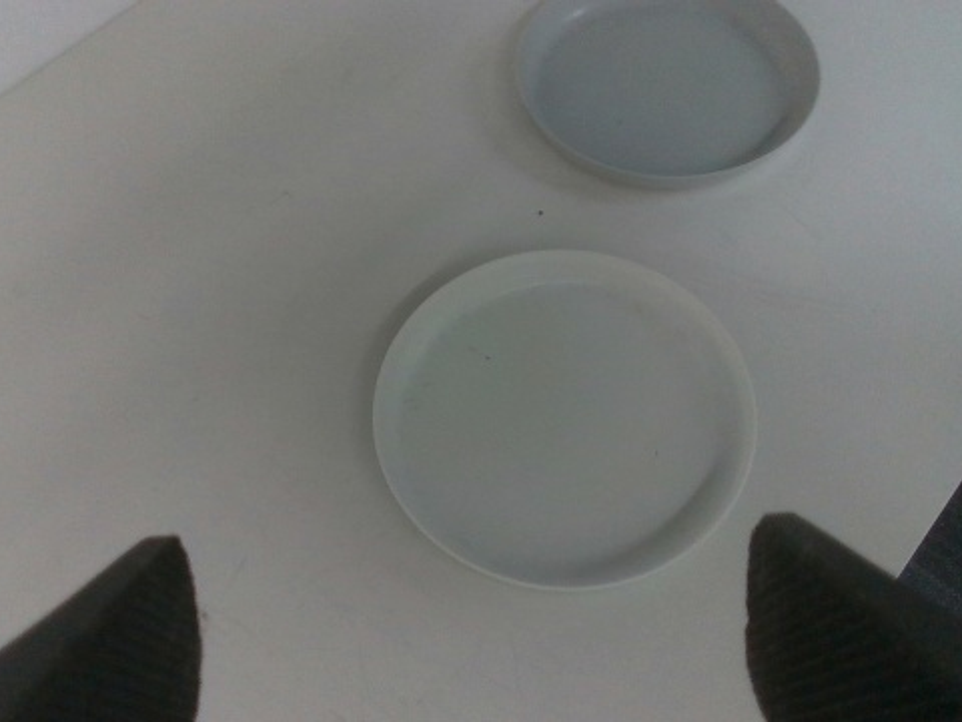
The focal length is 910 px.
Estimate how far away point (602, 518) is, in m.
0.445
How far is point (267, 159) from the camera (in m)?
0.601
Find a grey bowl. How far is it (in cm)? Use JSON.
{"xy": [668, 83], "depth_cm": 60.7}
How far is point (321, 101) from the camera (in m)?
0.630
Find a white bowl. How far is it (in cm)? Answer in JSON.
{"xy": [568, 414], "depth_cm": 47.4}
